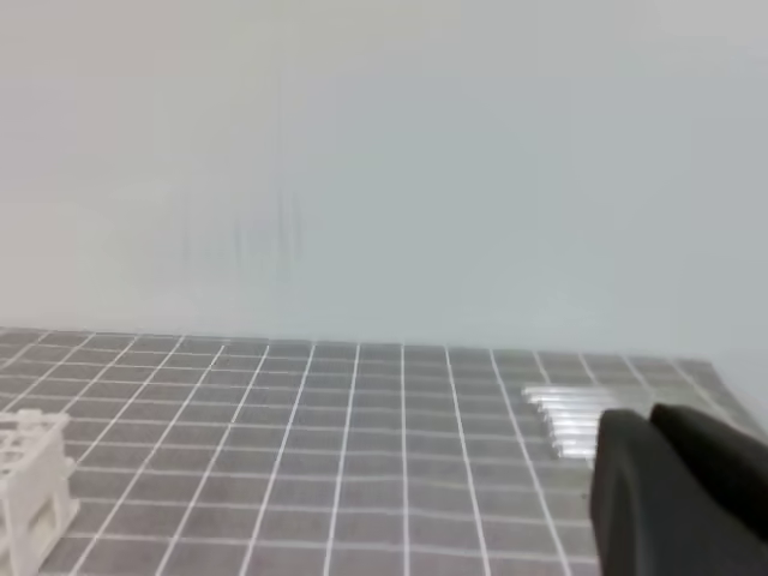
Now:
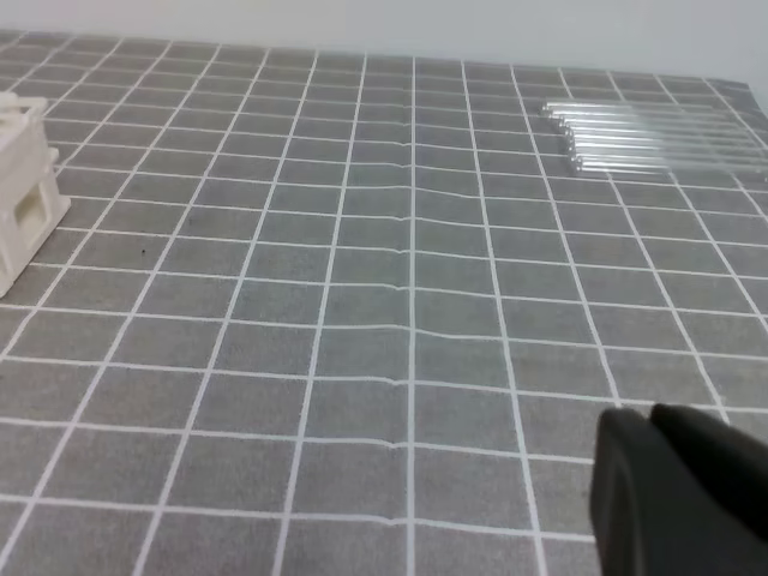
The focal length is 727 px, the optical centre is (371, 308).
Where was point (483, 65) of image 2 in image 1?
[465, 350]
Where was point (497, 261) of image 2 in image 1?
[490, 558]
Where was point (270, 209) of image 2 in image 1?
[268, 505]
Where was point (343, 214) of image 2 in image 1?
[339, 508]
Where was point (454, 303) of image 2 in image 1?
out of view
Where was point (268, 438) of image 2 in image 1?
out of view
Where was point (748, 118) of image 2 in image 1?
[716, 397]
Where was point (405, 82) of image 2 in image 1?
[395, 369]
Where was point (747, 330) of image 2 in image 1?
out of view
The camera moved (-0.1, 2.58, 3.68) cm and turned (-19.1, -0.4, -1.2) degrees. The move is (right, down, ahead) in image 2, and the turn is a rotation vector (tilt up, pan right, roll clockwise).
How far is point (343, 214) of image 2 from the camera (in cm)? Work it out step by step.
In image 1: (339, 508)
Lens distortion: small
Corrected for the turn = (339, 508) rotated by (19.1, 0.4, 1.2) degrees = (344, 260)
Disparity in y = 260 − 214 = 46 px
Pixels from centre = 260 − 308 = -48 px
Depth = (focal length × move down − pixels from centre × move ahead) ÷ disparity = (727 × 2.58 − (-48) × 3.68) ÷ 46 = (1875.66 − (-176.64)) ÷ 46 = 2052.3 ÷ 46 = 44.6 cm
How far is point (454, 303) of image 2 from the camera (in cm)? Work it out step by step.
In image 1: out of view, so can't triangulate
Estimated depth ≈ 38.5 cm
